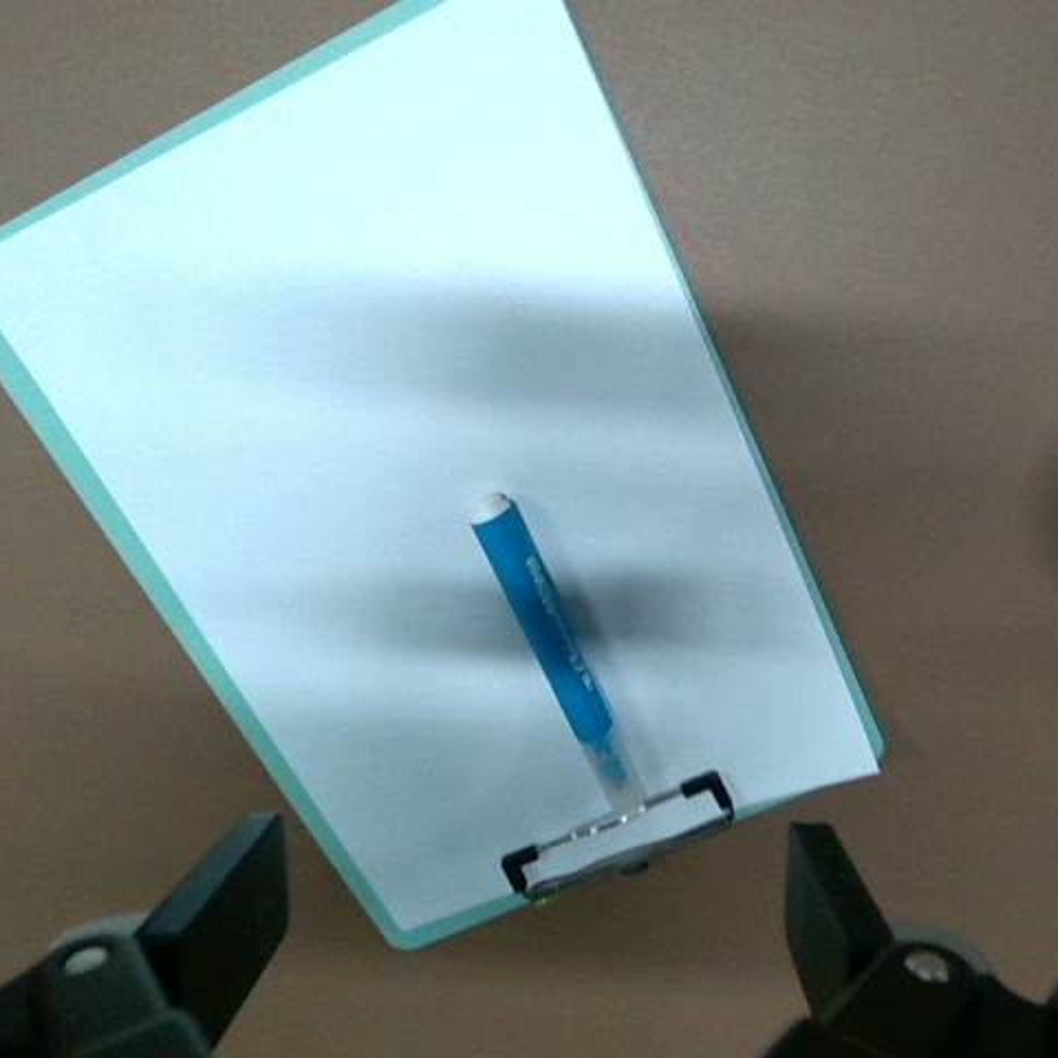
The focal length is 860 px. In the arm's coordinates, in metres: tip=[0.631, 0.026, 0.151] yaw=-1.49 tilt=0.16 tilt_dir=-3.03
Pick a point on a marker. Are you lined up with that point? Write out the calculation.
Marker: at (545, 642)
Where the gripper would land: (564, 581)
Error right in the image ~ -0.007 m
Error up in the image ~ -0.019 m
Image right, in the arm's axes = (cos(yaw), sin(yaw)) = (cos(-1.49), sin(-1.49)) = (0.081, -0.997)
Image up, in the arm's axes = (-sin(yaw), cos(yaw)) = (0.997, 0.081)
Move = error right * image right + error up * image up = -0.007 * (0.081, -0.997) + (-0.019) * (0.997, 0.081) = (-0.020, 0.005) m
New position = tip + move = (0.631, 0.026) + (-0.020, 0.005) = (0.611, 0.031) m
Length of the move = sqrt((-0.020)**2 + 0.005**2) = 0.021 m
Lined up (within 0.02 m)? 0.021 >= 0.02, so no
